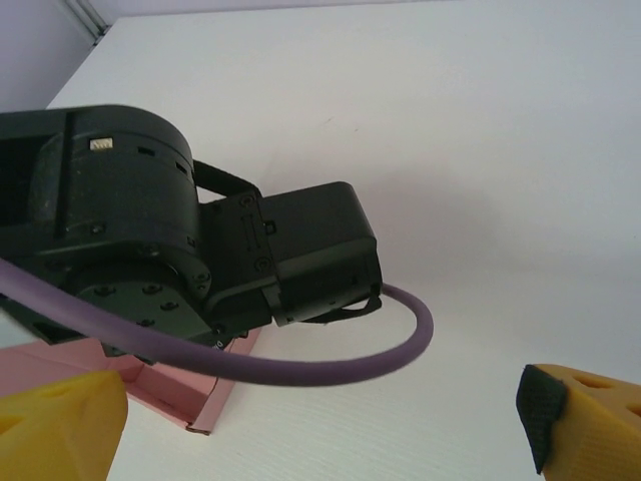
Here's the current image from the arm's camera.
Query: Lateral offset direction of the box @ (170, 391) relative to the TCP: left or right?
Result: Should be left.
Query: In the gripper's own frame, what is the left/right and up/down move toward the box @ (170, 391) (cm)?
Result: Go 14.1 centimeters left and 20.9 centimeters down.
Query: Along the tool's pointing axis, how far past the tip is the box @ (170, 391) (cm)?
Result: That'd be 19.1 centimeters.
